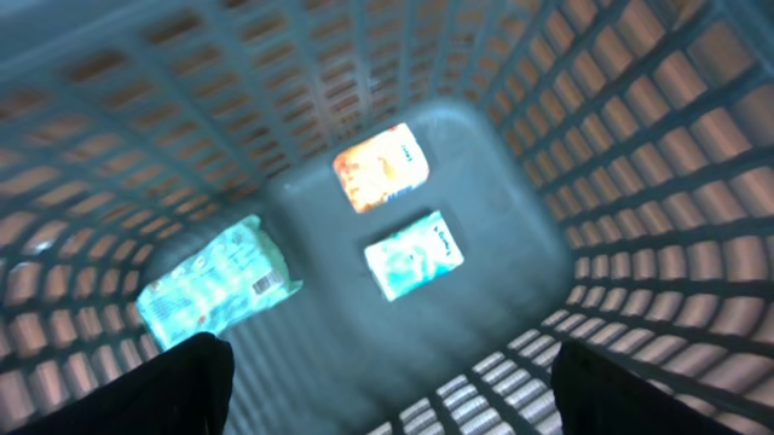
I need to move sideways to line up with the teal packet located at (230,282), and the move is 0.134 m to the left.
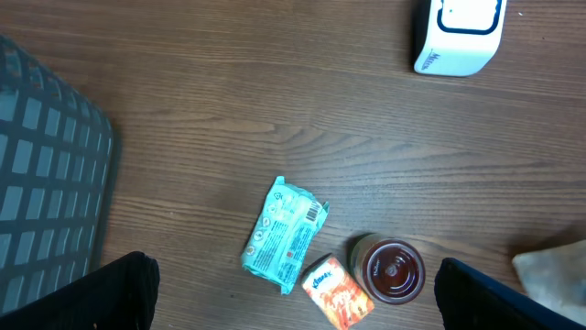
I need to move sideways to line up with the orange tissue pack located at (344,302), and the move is 0.059 m to the right.
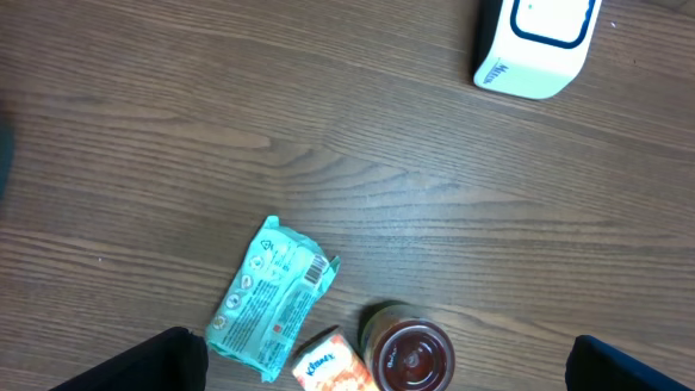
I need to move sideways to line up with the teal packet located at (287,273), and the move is 0.082 m to the left.
